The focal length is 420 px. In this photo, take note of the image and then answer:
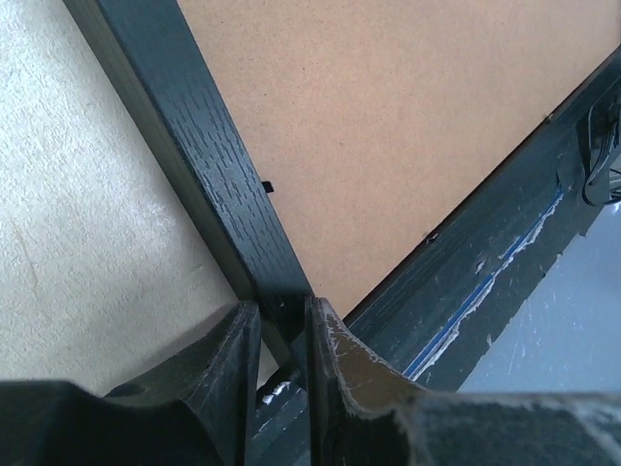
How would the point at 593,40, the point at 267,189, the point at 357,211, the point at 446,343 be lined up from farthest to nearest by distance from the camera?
the point at 593,40 > the point at 446,343 > the point at 357,211 > the point at 267,189

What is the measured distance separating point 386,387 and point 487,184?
205mm

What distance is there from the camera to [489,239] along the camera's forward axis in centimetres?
26.0

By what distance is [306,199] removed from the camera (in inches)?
6.46

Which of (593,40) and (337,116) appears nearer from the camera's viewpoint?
(337,116)

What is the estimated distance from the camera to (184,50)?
11.1 cm

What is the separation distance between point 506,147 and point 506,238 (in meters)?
0.060

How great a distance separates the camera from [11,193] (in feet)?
0.357

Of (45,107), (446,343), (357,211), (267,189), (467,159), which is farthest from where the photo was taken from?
(446,343)

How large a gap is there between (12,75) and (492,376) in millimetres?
318

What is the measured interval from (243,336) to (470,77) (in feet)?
0.581

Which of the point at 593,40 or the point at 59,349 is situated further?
the point at 593,40

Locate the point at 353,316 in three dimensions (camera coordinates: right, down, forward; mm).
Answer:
(20, 39, 195)

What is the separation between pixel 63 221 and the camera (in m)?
0.118

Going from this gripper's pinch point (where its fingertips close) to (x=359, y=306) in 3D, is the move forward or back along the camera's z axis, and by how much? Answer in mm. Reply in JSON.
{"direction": "forward", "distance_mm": 51}

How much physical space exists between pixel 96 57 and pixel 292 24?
0.214 feet

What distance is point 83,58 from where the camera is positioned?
0.371 feet

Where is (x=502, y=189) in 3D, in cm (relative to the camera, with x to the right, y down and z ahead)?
(11.8, -2.7, 25.7)

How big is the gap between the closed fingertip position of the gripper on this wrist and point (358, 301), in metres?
0.057

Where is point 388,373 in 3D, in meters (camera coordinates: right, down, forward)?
(0.015, 0.028, 0.082)

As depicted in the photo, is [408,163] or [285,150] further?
[408,163]

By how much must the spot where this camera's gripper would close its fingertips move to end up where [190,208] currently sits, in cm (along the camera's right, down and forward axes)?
(-3.0, -3.4, -1.2)

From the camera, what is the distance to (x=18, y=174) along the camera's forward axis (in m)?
0.109

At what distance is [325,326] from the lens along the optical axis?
113 millimetres

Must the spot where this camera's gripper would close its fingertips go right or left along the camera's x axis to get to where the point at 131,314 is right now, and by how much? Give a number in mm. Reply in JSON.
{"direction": "left", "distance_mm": 49}

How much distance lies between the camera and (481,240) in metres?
0.255

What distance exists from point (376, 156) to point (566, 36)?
0.189 m
